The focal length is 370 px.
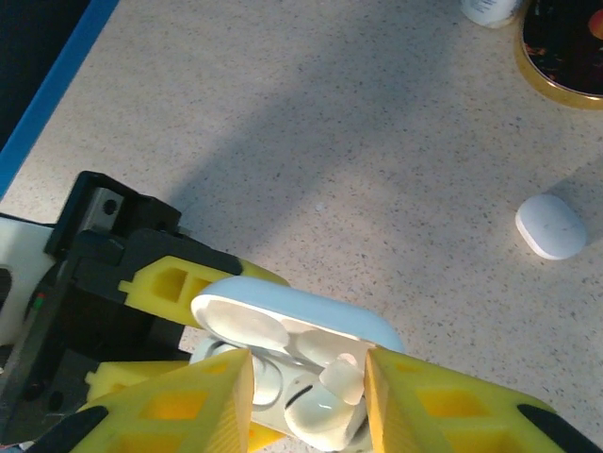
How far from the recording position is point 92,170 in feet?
1.679

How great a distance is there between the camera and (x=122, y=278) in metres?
0.117

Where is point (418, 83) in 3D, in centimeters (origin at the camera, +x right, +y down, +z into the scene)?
(12.8, -16.2, 40.5)

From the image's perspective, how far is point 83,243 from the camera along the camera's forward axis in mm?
118

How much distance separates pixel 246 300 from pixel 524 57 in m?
0.403

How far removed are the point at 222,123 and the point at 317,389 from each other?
425mm

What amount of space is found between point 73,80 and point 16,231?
57.2 cm

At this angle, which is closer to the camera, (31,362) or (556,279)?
(31,362)

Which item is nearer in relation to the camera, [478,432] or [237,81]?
[478,432]

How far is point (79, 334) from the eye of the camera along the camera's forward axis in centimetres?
12.2

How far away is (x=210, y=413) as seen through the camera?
0.061 meters

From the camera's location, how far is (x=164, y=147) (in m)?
0.485

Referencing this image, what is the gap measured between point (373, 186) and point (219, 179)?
18.7cm

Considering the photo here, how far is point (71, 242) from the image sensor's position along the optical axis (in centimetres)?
12.5

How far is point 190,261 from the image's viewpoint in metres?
0.120

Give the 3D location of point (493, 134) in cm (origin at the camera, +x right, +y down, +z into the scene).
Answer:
(19.3, -9.7, 37.0)

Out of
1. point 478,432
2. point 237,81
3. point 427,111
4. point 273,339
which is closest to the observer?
point 478,432

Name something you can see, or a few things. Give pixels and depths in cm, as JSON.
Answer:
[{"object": "gold-rimmed stand", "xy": [565, 42], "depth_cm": 35.0}, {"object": "open charging case", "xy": [291, 319], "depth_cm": 9.2}]
